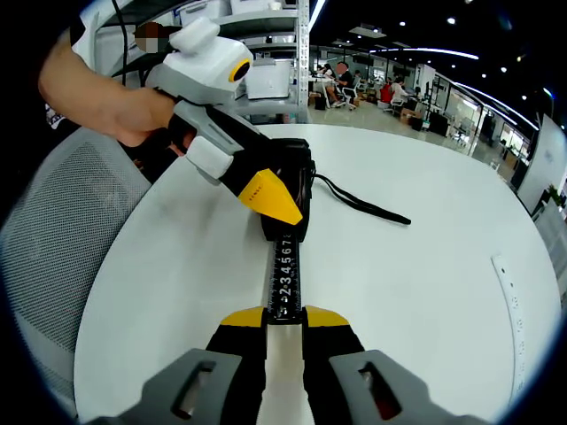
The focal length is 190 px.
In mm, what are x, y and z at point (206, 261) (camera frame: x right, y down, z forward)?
(-80, 43, 173)

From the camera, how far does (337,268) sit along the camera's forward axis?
6.54 inches

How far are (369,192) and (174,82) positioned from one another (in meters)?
0.273

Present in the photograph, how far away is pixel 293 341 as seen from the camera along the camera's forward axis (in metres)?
0.121

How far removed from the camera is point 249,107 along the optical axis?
832 millimetres

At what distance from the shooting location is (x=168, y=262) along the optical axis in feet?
0.556

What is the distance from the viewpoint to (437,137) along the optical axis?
117.08 inches

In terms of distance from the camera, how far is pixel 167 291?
0.146 meters

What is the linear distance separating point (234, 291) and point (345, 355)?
11.8cm

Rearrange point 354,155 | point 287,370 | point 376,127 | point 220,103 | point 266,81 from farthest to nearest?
point 376,127, point 266,81, point 354,155, point 220,103, point 287,370

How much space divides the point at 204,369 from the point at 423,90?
20.144 feet

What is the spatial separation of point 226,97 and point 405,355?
1.002 ft

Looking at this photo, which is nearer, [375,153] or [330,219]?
[330,219]

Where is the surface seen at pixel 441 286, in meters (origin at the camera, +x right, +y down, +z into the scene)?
(0.165, 0.073, 0.139)

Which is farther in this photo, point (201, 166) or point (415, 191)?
point (415, 191)

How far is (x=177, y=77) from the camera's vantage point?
11.1 centimetres

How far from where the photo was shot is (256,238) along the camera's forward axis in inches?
7.61
